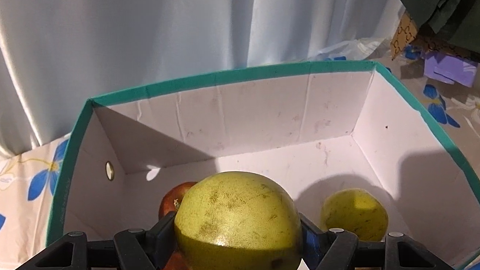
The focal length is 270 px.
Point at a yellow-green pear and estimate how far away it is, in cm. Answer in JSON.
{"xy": [237, 227], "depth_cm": 10.2}
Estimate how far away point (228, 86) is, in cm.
23.8
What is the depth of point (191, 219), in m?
0.112
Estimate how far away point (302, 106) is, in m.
0.273
